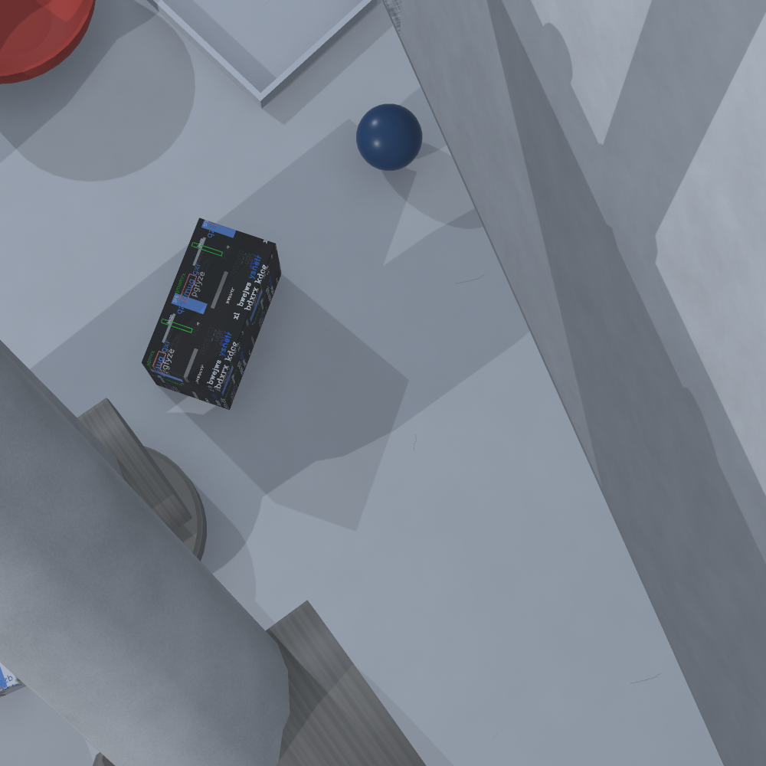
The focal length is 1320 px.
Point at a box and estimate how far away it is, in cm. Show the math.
Pixel: (213, 313)
Endpoints: (182, 393), (243, 232)
Span in pixels = sqrt((243 - 182)^2 + (393 - 232)^2) = 172 px
True span ≈ 14.0 cm
Depth = focal length * true span / span in pixels = 1320 * 14.0 / 172 = 107.4 cm
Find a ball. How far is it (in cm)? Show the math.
Pixel: (389, 137)
Endpoints: (389, 103), (389, 170)
Span in pixels = 170 - 103 = 67 px
True span ≈ 5.5 cm
Depth = focal length * true span / span in pixels = 1320 * 5.5 / 67 = 108.4 cm
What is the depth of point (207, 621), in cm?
51.0
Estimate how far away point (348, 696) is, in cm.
53.6
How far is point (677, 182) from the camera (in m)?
1.097
